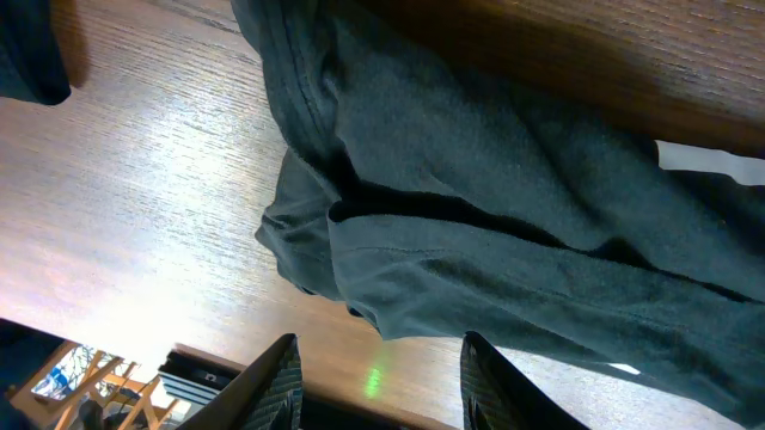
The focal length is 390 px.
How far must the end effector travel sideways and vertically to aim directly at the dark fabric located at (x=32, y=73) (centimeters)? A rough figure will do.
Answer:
left by 15 and up by 5
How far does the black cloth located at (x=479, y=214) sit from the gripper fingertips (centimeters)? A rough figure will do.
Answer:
7
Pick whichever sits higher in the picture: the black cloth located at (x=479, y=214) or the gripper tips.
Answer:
the black cloth located at (x=479, y=214)
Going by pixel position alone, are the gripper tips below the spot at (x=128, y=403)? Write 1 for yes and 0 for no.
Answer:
0
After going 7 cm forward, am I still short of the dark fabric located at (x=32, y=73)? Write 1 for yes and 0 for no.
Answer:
1
